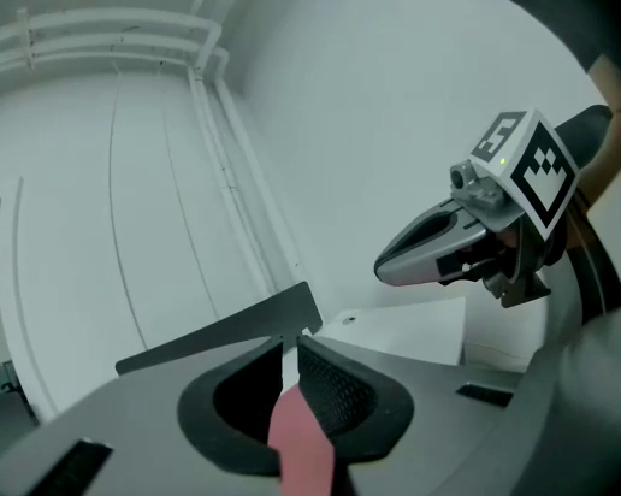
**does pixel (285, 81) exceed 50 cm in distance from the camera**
Yes

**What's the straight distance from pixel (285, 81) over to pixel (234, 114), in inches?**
16.6 in

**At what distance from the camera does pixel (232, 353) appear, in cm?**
7.4 cm

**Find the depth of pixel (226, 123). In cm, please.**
101.8 cm

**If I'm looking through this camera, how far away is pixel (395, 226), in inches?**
30.4 in

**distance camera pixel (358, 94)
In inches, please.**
28.7 in

